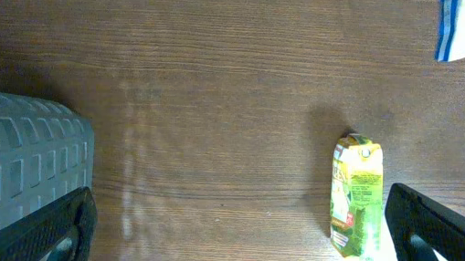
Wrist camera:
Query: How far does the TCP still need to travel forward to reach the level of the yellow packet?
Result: 18.0 centimetres
